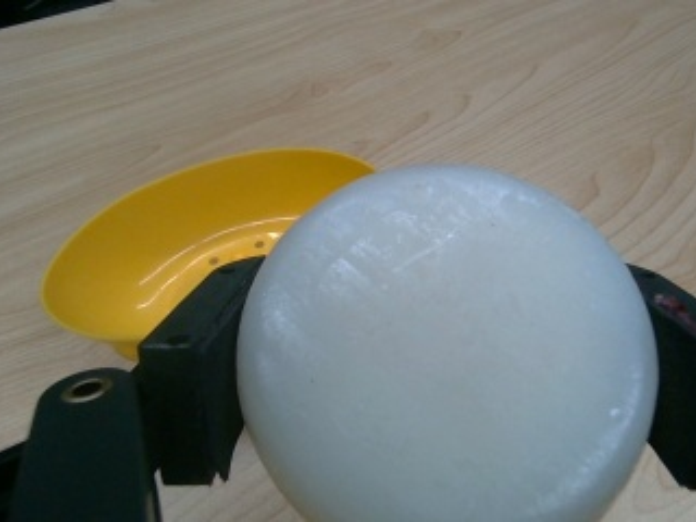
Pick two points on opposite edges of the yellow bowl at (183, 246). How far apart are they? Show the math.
True span ≈ 10.5 cm
Edge pixels: (65, 327), (290, 148)
Apparent span = √((290 - 65)² + (327 - 148)²) = 288 px
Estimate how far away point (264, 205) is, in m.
0.209
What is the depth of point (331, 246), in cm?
7.5
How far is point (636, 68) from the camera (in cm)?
33.8
